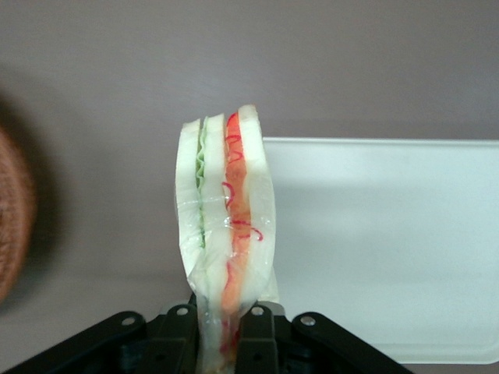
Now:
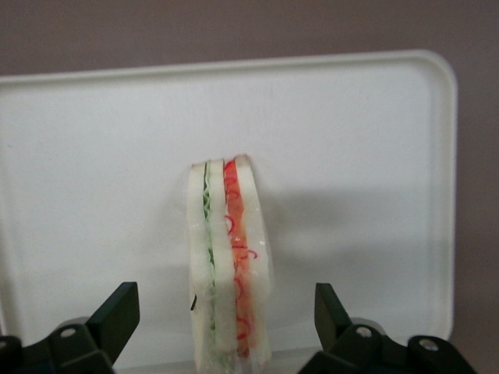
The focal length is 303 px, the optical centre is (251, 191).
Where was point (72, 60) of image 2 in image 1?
[272, 126]
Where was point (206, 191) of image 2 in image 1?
moved
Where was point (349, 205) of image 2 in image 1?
[450, 245]
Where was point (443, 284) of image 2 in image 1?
out of view
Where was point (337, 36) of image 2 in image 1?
[461, 124]
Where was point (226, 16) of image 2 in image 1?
[384, 104]
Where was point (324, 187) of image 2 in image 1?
[434, 231]
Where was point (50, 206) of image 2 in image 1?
hidden
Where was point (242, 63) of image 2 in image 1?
[390, 138]
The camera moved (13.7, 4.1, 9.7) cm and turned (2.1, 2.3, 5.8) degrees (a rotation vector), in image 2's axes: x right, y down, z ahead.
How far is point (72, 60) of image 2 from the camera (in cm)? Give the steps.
Match in image 1: (272, 126)
Lens distortion: small
With the camera's turn undone = (272, 126) rotated by (-2.1, -2.3, -5.8) degrees = (254, 136)
Shift in x = 254 - 72 = 182 px
Pixels from centre = 254 - 251 = 3 px
Depth = (focal length · move right - pixels from centre · move ahead) / shift = (303 · 13.7 - 3 · 9.7) / 182 = (4151.1 - 29.1) / 182 = 4122 / 182 = 22.6 cm
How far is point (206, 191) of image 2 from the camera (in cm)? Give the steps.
Match in image 1: it moved, so can't triangulate
Depth by eye ≈ 22.1 cm
